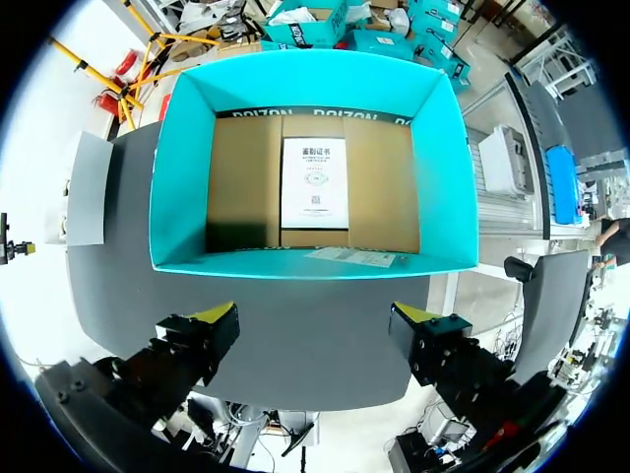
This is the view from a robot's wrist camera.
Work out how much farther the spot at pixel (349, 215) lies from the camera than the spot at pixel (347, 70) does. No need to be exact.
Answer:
12 cm, approximately.
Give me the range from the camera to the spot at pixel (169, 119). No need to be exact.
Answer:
Close to 20 cm.
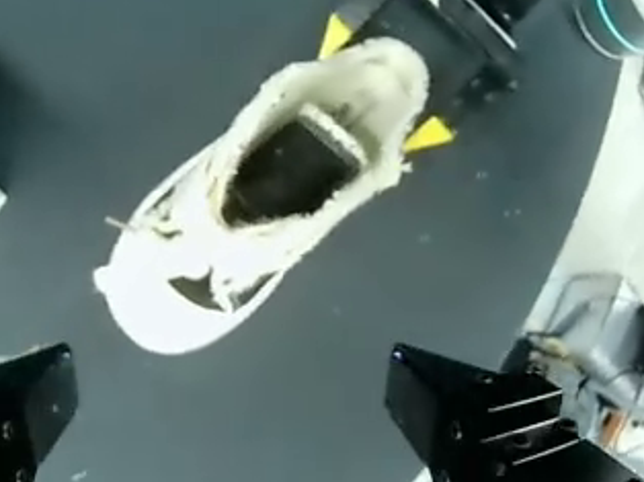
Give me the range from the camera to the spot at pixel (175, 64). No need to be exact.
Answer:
Close to 29 cm.
